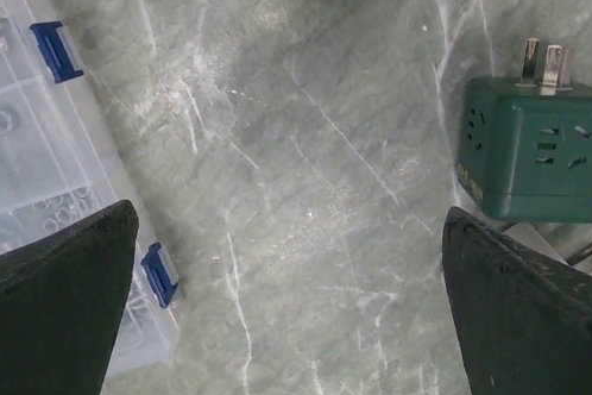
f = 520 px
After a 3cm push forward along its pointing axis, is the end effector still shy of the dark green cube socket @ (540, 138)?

yes

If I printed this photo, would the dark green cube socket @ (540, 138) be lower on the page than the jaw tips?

no

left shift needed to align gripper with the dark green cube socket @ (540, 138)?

no

